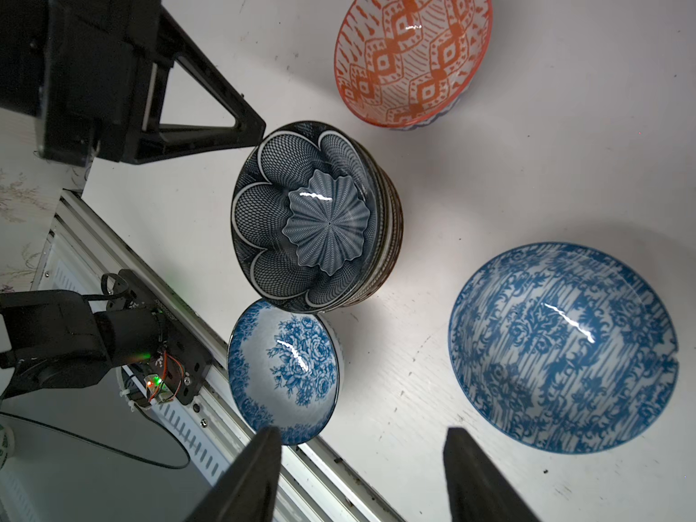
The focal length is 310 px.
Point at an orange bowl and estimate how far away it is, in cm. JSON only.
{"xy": [409, 46], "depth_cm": 26.5}
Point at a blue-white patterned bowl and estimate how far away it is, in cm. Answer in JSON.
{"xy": [563, 338], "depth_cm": 22.0}
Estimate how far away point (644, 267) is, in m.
0.210
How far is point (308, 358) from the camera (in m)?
0.304
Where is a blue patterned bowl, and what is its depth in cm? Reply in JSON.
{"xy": [315, 221], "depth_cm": 24.0}
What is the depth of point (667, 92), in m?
0.207
